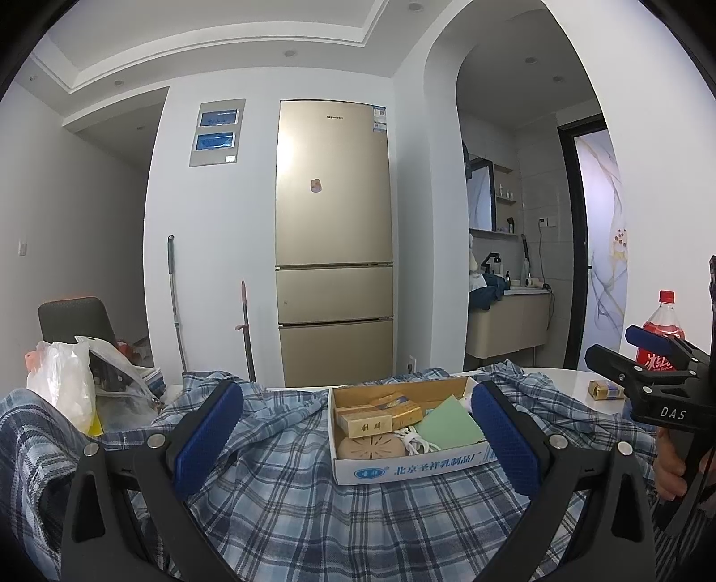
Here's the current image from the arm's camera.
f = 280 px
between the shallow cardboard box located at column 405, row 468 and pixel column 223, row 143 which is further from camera pixel column 223, row 143
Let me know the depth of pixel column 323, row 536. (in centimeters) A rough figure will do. roughly 17 cm
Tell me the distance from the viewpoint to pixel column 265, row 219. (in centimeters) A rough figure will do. roughly 154 cm
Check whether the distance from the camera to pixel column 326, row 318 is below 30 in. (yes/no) no
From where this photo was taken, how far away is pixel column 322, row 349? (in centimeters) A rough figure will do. roughly 121 cm
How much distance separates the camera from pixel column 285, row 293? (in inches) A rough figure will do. roughly 45 in
